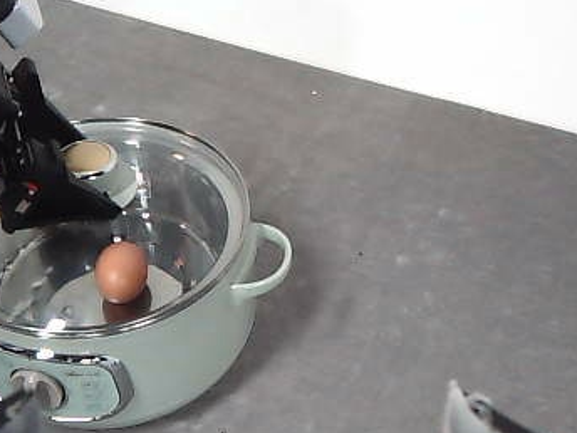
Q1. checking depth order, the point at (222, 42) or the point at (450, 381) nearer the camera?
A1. the point at (450, 381)

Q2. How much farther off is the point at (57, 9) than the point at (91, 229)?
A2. approx. 38.5cm

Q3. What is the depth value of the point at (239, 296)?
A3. approx. 54.9cm

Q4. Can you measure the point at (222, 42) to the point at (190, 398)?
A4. approx. 55.0cm

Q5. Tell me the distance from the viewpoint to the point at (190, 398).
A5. approx. 57.8cm

